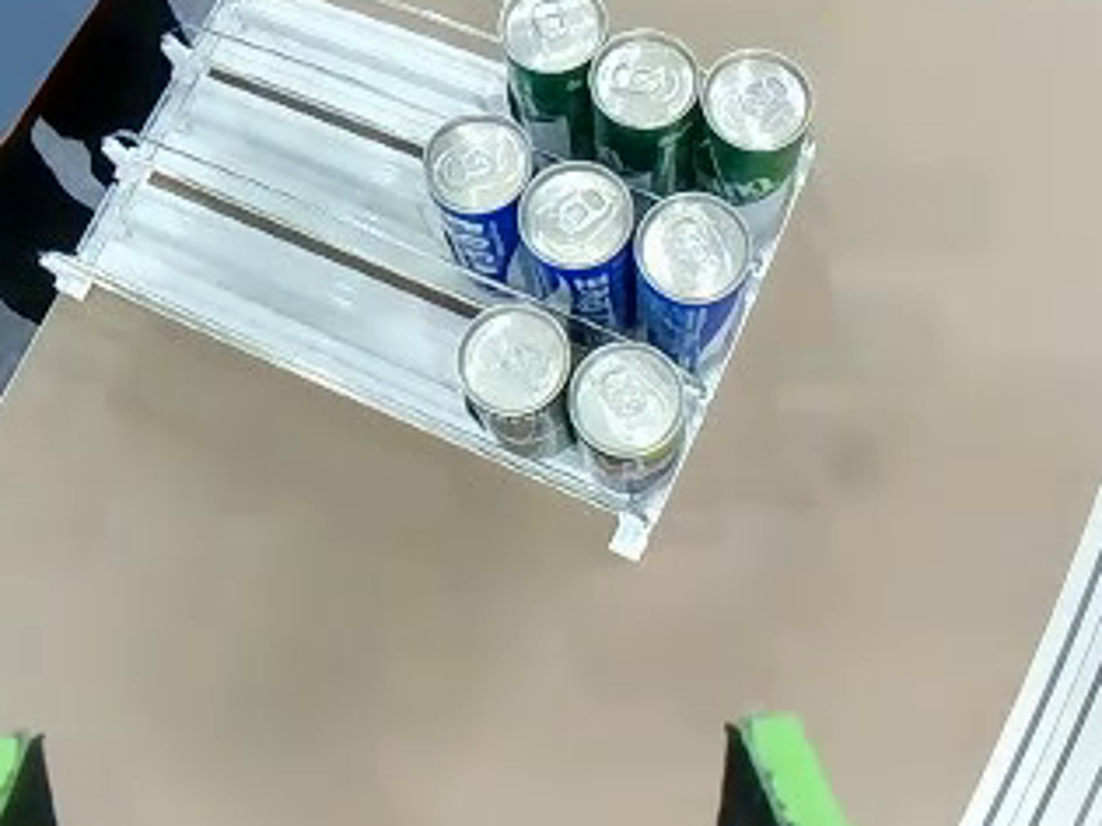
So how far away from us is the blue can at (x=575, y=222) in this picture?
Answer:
55.2 cm.
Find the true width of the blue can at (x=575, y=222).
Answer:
4.5 cm.
